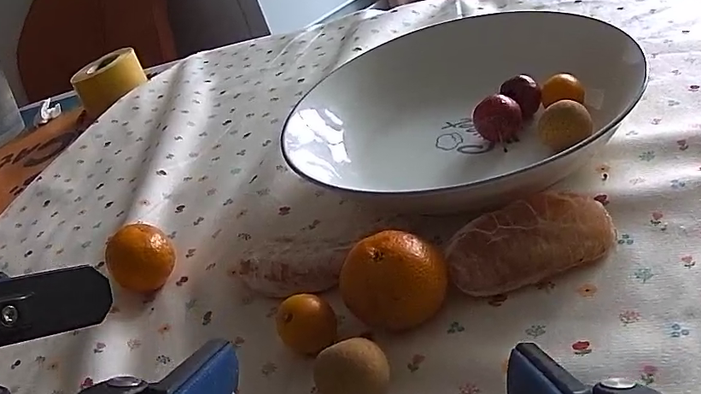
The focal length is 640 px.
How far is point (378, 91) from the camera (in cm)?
41.1
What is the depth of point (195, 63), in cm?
66.3
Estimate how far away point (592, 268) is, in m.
0.255
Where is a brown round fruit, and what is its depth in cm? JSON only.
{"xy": [350, 369], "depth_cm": 22.6}
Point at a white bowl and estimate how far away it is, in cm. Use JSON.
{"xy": [383, 131], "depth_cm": 39.0}
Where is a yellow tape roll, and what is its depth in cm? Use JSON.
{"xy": [118, 73], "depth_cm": 64.0}
